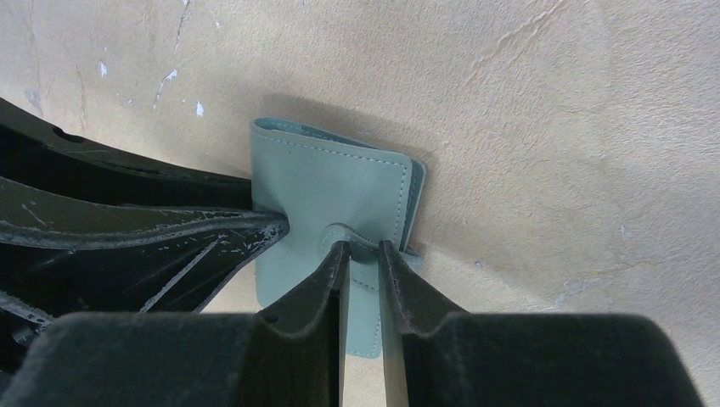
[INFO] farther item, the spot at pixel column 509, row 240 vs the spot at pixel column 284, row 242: the spot at pixel column 284, row 242
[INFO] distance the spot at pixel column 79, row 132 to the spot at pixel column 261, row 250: 17.2 cm
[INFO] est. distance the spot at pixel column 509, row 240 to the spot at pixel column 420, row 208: 3.7 cm
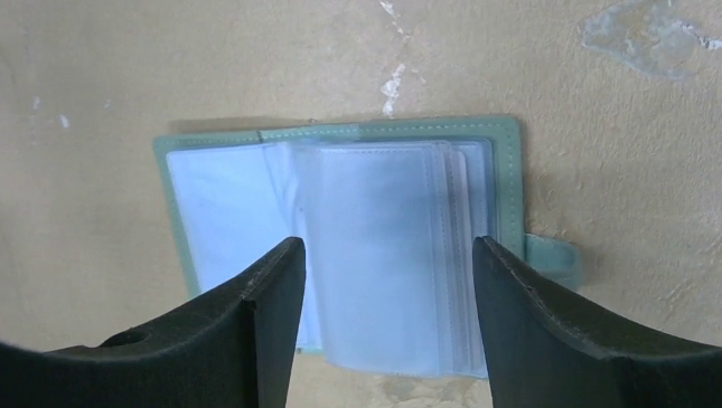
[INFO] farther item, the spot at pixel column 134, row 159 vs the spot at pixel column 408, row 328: the spot at pixel column 134, row 159
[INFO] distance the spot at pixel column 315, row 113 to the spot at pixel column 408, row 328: 9.2 cm
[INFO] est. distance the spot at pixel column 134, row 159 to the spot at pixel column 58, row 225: 8.8 cm
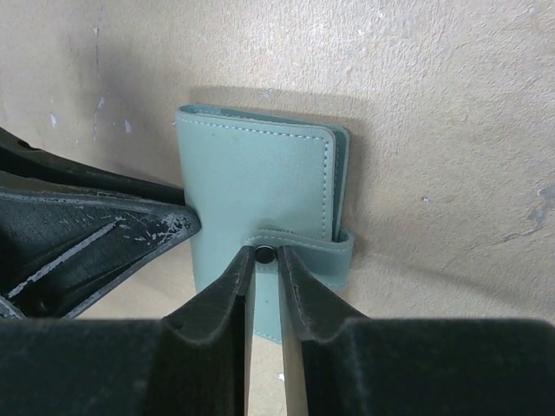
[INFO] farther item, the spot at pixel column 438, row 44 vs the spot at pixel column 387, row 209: the spot at pixel column 387, row 209
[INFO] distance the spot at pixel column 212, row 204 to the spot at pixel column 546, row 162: 12.1 cm
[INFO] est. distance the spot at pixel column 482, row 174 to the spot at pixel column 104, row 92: 18.3 cm
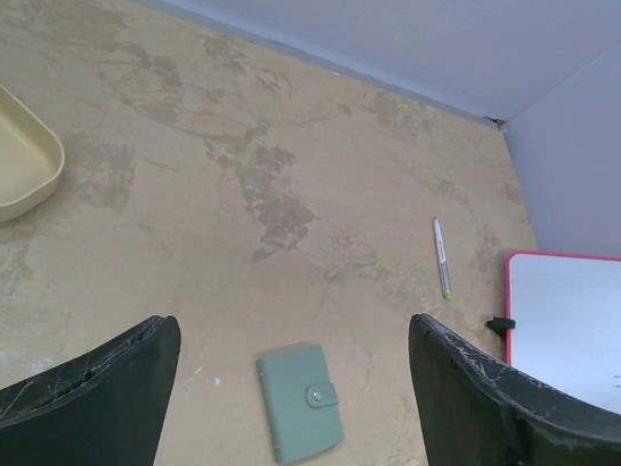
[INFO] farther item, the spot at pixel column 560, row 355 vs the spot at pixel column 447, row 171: the spot at pixel column 447, row 171
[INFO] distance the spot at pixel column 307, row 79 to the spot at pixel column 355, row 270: 30.2 cm
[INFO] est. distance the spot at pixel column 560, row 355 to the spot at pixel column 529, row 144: 47.5 cm
